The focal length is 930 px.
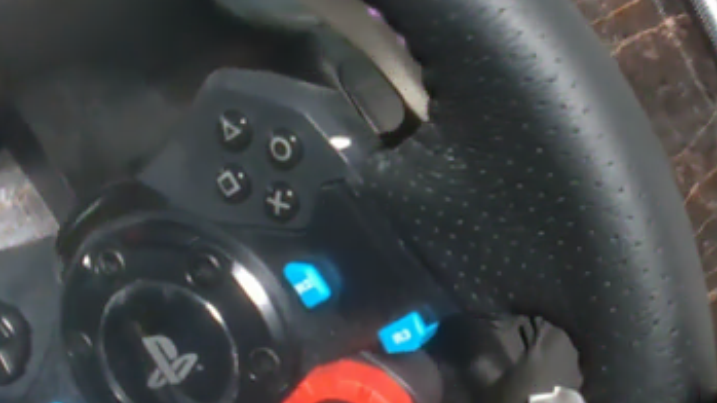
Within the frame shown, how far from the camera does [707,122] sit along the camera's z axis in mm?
533

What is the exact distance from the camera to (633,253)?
5.58 inches

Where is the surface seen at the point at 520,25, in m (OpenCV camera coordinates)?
(0.025, -0.027, 0.140)

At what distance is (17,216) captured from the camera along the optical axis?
1.300ft

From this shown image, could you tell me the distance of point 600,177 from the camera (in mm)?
141

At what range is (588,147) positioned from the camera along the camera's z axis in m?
0.14

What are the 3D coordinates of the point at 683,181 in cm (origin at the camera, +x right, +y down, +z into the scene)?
(18.7, -1.1, 51.9)

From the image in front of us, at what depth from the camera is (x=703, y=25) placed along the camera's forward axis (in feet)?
1.79

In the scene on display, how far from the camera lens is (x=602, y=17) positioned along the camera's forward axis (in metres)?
0.52

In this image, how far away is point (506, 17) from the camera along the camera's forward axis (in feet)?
0.46

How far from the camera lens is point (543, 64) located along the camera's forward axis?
0.14 meters
